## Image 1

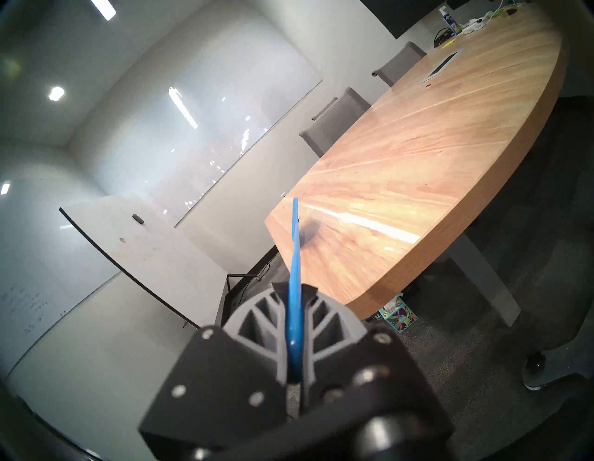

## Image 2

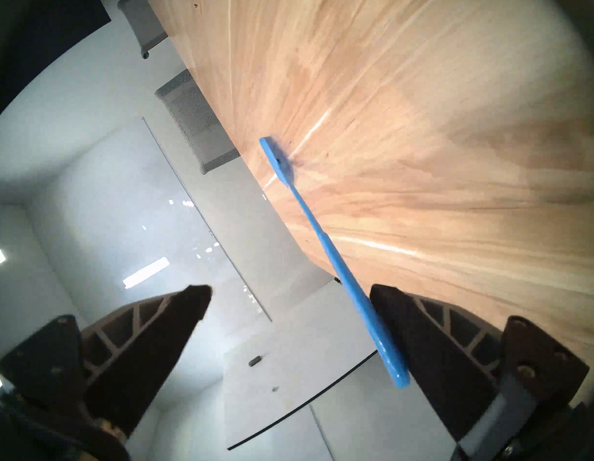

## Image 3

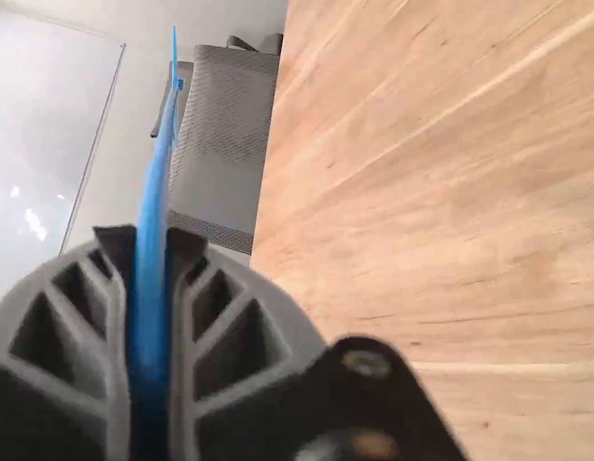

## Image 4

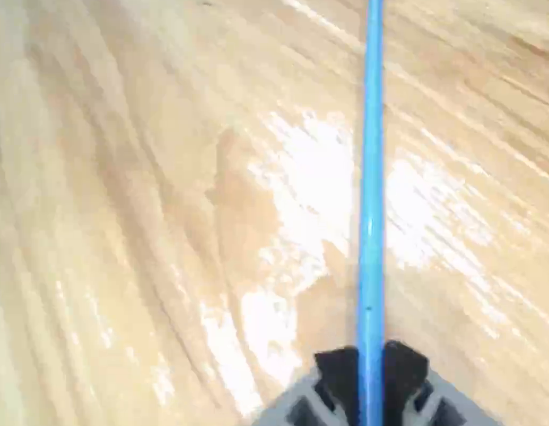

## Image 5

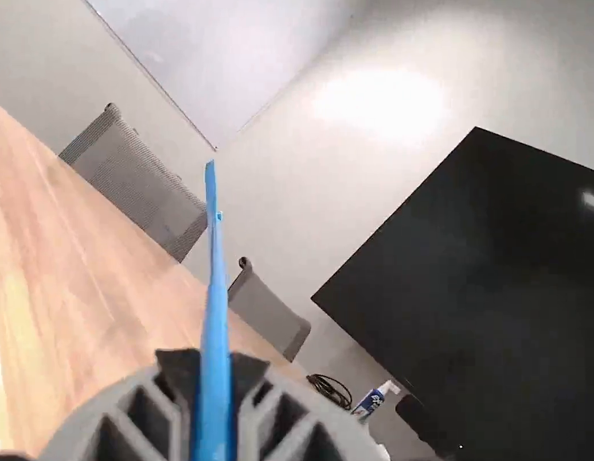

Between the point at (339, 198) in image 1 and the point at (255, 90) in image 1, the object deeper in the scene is the point at (255, 90) in image 1.
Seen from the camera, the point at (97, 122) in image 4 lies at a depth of 0.21 m.
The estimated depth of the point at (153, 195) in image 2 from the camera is 2.39 m.
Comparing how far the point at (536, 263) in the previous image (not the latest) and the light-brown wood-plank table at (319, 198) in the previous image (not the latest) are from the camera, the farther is the light-brown wood-plank table at (319, 198) in the previous image (not the latest).
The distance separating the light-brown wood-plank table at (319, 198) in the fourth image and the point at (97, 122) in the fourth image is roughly 0.10 m.
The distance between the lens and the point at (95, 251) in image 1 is 1.65 m.
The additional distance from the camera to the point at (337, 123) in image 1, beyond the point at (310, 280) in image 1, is 1.05 m.
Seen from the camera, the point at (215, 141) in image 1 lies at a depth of 2.68 m.
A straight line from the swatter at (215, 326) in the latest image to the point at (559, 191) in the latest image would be 2.00 m long.
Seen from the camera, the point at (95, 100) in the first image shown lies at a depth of 2.19 m.
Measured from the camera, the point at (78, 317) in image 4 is 0.14 m away.
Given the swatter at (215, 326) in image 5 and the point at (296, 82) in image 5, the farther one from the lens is the point at (296, 82) in image 5.
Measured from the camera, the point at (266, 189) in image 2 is 0.79 m away.
